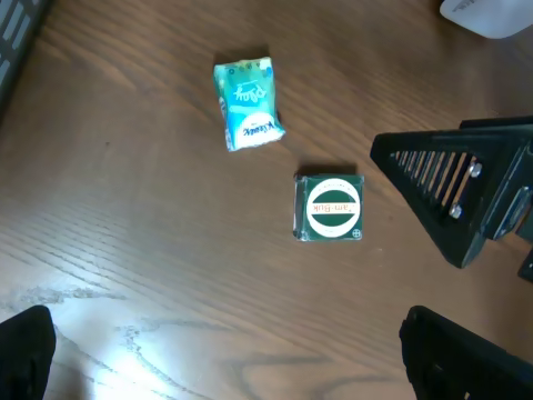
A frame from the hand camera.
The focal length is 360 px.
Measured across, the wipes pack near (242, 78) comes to 2 inches.
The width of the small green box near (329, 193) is 3 inches.
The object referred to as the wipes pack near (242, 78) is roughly 3 inches long.
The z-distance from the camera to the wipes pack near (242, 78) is 12 inches.
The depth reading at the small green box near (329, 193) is 13 inches.
